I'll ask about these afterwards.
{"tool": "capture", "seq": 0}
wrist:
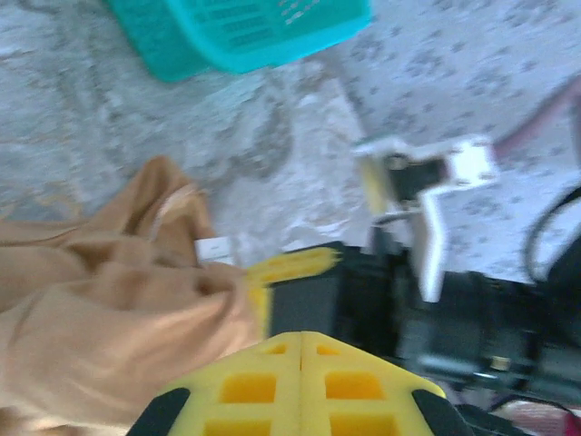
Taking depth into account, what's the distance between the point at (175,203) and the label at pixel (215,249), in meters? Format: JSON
{"result_m": 0.046}
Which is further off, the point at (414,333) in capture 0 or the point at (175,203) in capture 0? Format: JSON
{"result": "point at (175,203) in capture 0"}
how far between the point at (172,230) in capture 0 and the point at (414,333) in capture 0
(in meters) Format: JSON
{"result_m": 0.194}
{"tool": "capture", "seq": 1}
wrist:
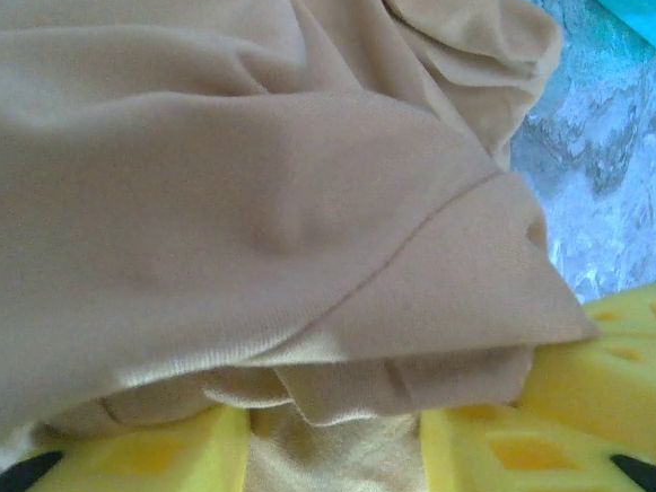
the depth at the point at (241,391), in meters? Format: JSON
{"result_m": 0.075}
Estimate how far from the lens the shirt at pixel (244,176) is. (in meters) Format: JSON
{"result_m": 0.077}
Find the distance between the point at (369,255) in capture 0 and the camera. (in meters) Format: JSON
{"result_m": 0.191}
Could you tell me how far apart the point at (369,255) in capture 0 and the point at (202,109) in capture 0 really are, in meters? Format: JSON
{"result_m": 0.229}
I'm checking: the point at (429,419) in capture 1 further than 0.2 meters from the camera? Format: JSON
{"result": false}
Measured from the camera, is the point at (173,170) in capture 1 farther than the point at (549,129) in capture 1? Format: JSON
{"result": false}
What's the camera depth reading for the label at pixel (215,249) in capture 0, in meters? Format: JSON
{"result_m": 0.280}
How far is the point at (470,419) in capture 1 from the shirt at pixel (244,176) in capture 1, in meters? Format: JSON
{"result_m": 0.056}
